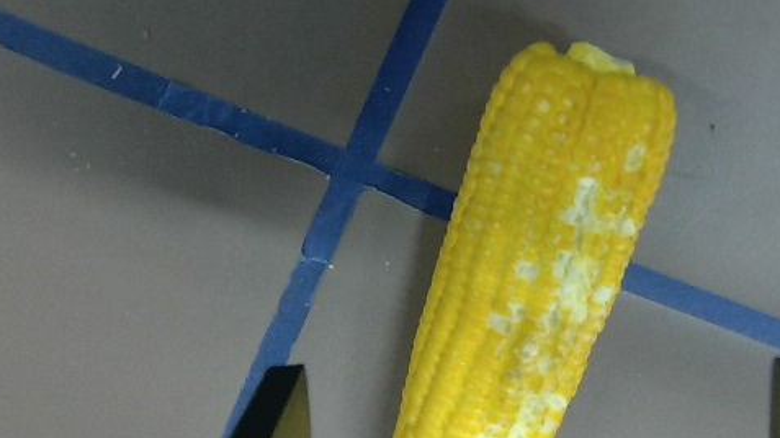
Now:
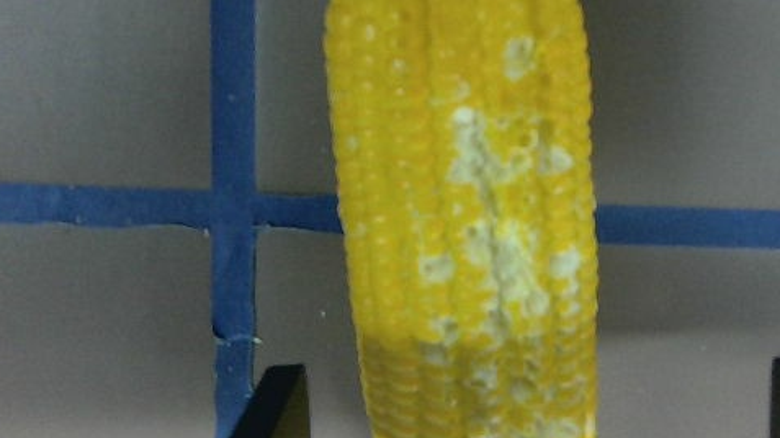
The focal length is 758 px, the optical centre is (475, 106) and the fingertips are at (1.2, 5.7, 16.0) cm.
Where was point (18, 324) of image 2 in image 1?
[156, 192]
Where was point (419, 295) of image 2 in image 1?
[507, 283]
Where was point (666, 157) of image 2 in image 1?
[664, 235]
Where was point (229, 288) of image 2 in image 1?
[327, 222]
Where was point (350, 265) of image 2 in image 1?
[452, 244]
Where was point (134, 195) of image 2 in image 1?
[286, 132]
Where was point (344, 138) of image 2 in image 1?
[490, 162]
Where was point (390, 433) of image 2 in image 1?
[438, 367]
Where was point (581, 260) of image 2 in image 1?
[611, 295]
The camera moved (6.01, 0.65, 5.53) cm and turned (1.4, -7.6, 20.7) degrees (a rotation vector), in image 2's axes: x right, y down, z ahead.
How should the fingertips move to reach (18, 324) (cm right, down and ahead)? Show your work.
Match in image 1: (156, 192)
Lens distortion: small
Without the rotation = (156, 192) rotated by (-1.4, 7.6, -20.7) degrees = (317, 292)
Shift in x = 317 − 18 = 299 px
Pixels from centre = 317 − 475 = -158 px
Depth = (focal length × move right − pixels from centre × move ahead) ÷ shift = (758 × 6.01 − (-158) × 5.53) ÷ 299 = (4555.58 − (-873.74)) ÷ 299 = 5429.32 ÷ 299 = 18.2 cm
Right of the camera = (x − centre x) × depth ÷ focal length = (18 − 475) × 18.2 ÷ 758 = -11.0 cm
Down from the camera = (y − centre y) × depth ÷ focal length = (324 − 106) × 18.2 ÷ 758 = 5.2 cm
From the fingertips = (right, down, depth) − fingertips = (-11.0, 5.2, 18.2) − (1.2, 5.7, 16.0) = (-12.2, -0.5, 2.2) cm
Between the fingers? no
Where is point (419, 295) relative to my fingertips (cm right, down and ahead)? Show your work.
Match in image 1: (507, 283)
Lens distortion: small
Without the rotation = (507, 283) rotated by (-1.4, 7.6, -20.7) degrees = (673, 264)
Shift in x = 673 − 419 = 254 px
Pixels from centre = 673 − 475 = 198 px
Depth = (focal length × move right − pixels from centre × move ahead) ÷ shift = (758 × 6.01 − 198 × 5.53) ÷ 254 = (4555.58 − 1094.94) ÷ 254 = 3460.64 ÷ 254 = 13.6 cm
Right of the camera = (x − centre x) × depth ÷ focal length = (419 − 475) × 13.6 ÷ 758 = -1.0 cm
Down from the camera = (y − centre y) × depth ÷ focal length = (295 − 106) × 13.6 ÷ 758 = 3.4 cm
From the fingertips = (right, down, depth) − fingertips = (-1.0, 3.4, 13.6) − (1.2, 5.7, 16.0) = (-2.2, -2.3, -2.4) cm
Between the fingers? no
